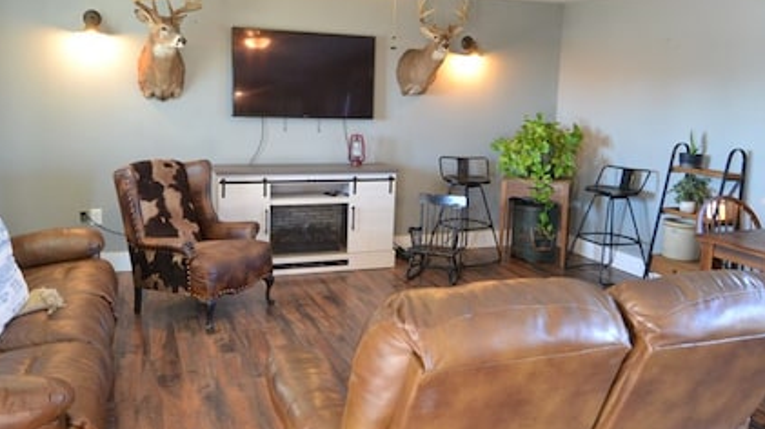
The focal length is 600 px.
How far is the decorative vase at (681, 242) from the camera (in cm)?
426.2
